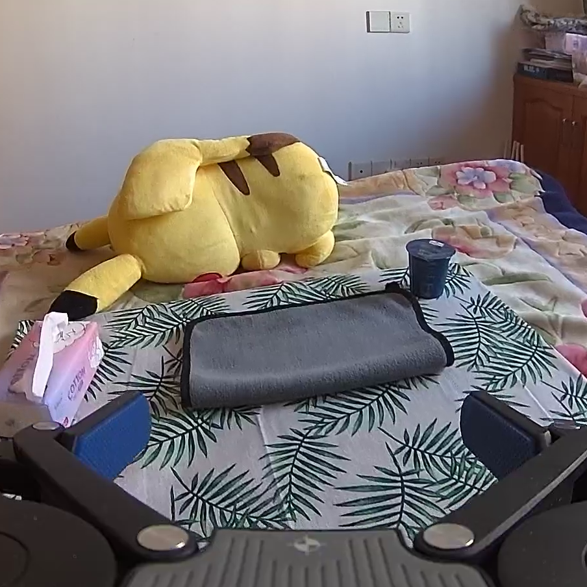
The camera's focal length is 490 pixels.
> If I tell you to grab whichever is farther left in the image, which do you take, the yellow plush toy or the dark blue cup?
the yellow plush toy
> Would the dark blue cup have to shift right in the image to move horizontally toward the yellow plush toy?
no
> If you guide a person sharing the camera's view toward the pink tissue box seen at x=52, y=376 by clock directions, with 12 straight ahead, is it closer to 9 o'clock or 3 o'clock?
9 o'clock
